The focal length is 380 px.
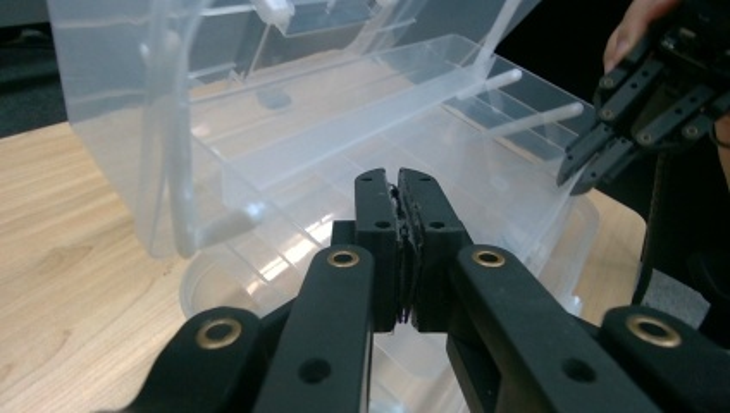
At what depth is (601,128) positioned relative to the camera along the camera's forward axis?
23.1 centimetres

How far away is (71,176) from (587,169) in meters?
0.445

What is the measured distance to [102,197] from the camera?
1.165ft

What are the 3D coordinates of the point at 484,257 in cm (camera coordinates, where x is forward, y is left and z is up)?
(7.9, -2.5, -1.1)

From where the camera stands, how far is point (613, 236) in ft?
1.591

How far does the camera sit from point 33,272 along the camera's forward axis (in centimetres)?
29.0

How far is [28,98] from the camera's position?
1.378 meters

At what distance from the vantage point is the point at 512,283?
69mm

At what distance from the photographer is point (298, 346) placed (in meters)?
0.055

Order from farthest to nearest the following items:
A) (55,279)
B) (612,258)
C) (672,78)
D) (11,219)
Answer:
1. (612,258)
2. (11,219)
3. (55,279)
4. (672,78)

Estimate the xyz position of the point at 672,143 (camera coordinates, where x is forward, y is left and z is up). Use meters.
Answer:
(0.217, -0.180, 0.037)

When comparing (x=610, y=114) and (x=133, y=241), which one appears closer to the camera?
(x=610, y=114)

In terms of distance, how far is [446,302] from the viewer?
0.287 ft

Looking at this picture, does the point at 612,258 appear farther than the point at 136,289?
Yes

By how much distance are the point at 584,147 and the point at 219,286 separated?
0.292m

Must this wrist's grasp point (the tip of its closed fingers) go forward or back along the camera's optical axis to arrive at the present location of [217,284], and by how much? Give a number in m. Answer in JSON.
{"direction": "forward", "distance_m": 0.209}

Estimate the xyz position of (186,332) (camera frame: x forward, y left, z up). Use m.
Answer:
(0.060, 0.029, -0.020)

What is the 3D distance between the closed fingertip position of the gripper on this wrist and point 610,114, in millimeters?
200

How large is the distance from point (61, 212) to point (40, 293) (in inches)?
3.33

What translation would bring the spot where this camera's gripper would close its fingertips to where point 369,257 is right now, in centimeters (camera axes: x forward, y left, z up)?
(-2.9, 0.4, -1.5)

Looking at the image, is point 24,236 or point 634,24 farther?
point 24,236

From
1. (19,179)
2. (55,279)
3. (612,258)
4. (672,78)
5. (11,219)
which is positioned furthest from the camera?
(612,258)

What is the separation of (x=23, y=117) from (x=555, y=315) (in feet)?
5.870

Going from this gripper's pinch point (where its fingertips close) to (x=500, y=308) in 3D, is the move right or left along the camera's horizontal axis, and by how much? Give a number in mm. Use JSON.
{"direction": "right", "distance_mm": 18}

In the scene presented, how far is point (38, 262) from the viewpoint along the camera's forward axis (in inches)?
11.69

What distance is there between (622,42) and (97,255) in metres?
0.423

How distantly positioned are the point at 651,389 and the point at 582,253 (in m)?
0.285
